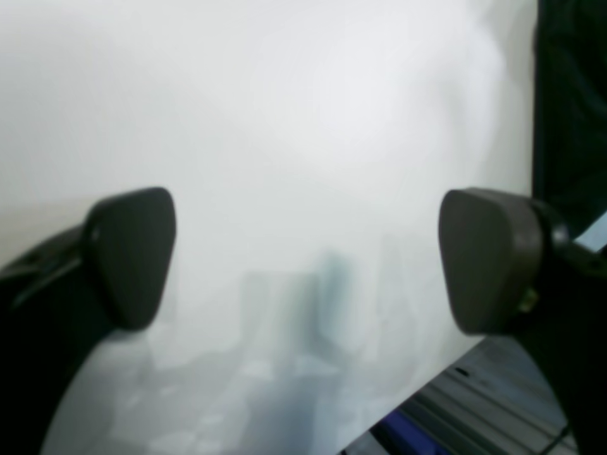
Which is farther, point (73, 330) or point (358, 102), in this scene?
point (358, 102)

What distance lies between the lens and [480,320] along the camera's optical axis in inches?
2.99

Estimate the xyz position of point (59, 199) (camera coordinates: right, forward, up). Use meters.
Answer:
(-0.069, 0.098, 0.008)

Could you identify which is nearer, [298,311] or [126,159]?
[126,159]

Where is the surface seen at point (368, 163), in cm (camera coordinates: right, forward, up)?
(3.1, 16.3, 3.1)

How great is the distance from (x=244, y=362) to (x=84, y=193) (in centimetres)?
9.2

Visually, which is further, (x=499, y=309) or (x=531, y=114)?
(x=531, y=114)

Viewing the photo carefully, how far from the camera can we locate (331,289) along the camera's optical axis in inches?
6.65

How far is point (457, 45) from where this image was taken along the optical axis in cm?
18.0

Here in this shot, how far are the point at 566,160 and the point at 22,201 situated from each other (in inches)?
13.83

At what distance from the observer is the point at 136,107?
0.104m

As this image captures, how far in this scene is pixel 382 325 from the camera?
0.200m

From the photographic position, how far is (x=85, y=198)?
0.102 meters

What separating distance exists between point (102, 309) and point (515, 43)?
0.260 metres

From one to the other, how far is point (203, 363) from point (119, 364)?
31 mm

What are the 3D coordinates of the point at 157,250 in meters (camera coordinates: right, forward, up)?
(-0.036, 0.086, -0.006)

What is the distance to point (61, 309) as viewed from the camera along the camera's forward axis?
6.1cm

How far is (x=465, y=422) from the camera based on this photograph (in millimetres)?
352

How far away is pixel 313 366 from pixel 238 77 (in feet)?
0.451

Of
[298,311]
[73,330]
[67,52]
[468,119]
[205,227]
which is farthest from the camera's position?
[468,119]

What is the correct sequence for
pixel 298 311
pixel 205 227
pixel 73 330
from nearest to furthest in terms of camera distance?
pixel 73 330 → pixel 205 227 → pixel 298 311

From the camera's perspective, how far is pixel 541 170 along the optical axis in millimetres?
279

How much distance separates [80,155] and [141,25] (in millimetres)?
41
